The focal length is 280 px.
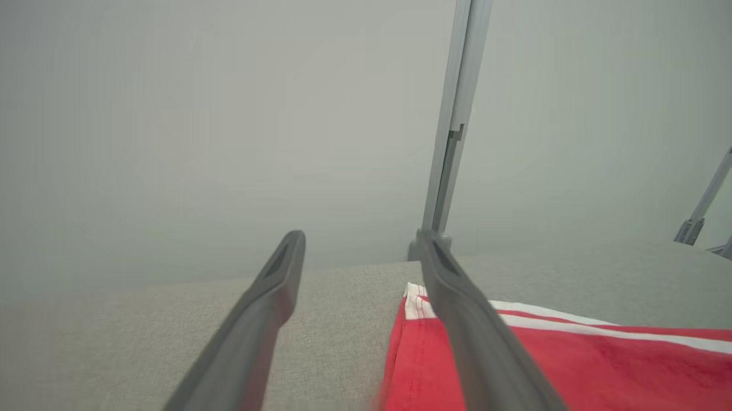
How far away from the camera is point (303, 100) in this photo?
1.587 ft

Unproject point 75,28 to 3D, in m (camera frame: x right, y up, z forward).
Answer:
(-0.405, 0.264, 0.359)

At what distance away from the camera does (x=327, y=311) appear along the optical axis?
271 mm

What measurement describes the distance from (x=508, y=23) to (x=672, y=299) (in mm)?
522

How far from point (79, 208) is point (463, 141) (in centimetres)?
73.0

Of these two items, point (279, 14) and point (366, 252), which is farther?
point (366, 252)

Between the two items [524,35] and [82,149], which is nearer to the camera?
[82,149]

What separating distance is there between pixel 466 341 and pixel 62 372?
0.297 metres

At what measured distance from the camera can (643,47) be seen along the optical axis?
600 mm

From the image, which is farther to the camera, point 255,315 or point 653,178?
point 653,178

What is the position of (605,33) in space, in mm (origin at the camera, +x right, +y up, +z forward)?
(510, 395, 569)

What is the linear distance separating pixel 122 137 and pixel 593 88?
94.0 cm

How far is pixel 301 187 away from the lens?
0.547 m

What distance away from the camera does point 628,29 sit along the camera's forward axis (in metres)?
0.574

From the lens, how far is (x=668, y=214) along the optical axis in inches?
34.31

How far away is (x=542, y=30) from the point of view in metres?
0.540

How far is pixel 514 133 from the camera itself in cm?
62.6
